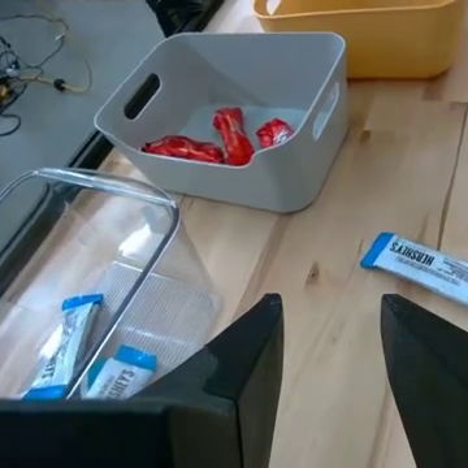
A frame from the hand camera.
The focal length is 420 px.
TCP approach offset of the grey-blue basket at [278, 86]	0.337 meters
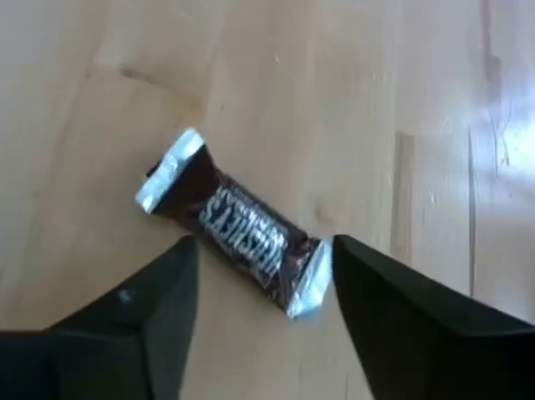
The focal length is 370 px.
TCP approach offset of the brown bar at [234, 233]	0.017 meters
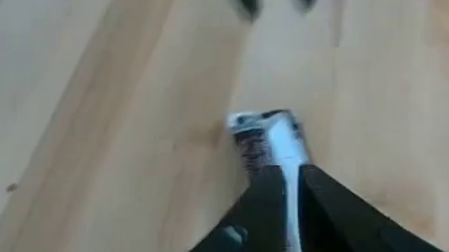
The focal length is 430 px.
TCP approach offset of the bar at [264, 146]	0.054 meters
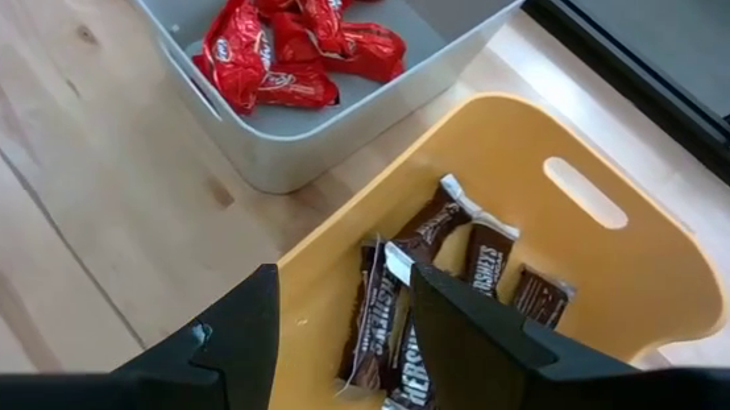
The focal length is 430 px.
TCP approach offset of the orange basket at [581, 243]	0.110 meters
